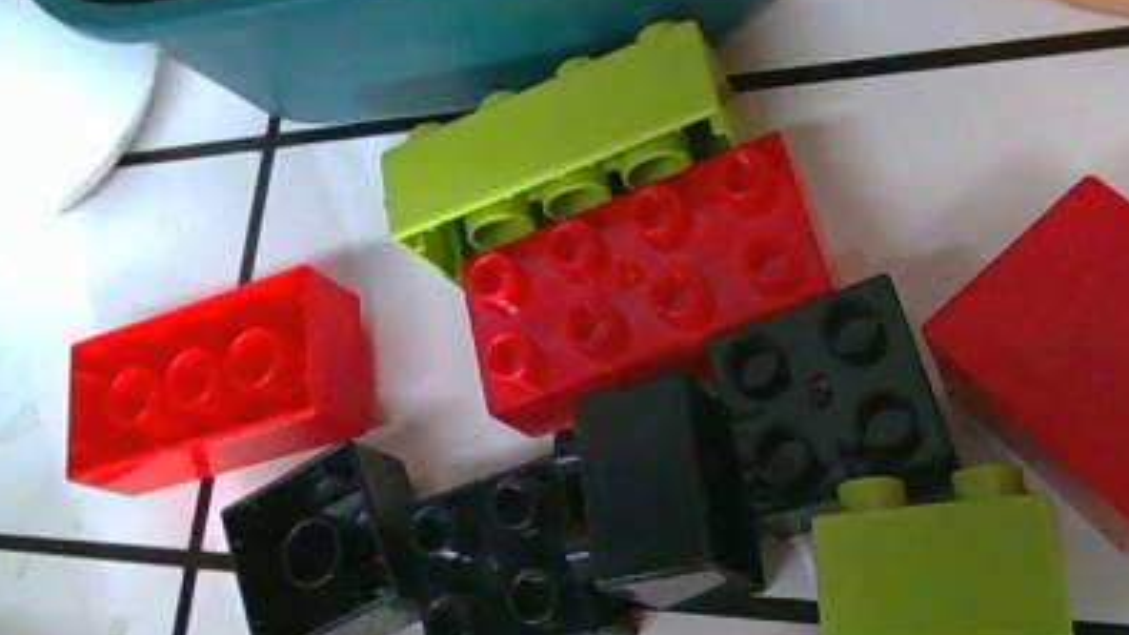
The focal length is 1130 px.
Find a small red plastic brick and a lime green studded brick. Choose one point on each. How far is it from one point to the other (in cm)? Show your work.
Small red plastic brick: at (250, 376), depth ≈ 22.6 cm
Lime green studded brick: at (930, 582), depth ≈ 15.1 cm
Difference in the image plane ≈ 11.2 cm
Depth difference = 22.6 − 15.1 = 7.5 cm
Distance = √(difference in the image plane² + depth difference²) = √(11.2² + 7.5²) = 13.5 cm
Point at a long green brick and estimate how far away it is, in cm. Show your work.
Pixel: (624, 118)
Edges: (390, 224), (718, 69)
Span in pixels = √((718 − 390)² + (224 − 69)²) = 363 px
True span ≈ 6.4 cm
Distance from the camera = focal length × true span / span in pixels = 1130 × 6.4 / 363 = 19.9 cm
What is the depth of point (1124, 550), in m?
0.166
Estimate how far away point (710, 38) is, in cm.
21.3
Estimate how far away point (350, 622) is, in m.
0.197
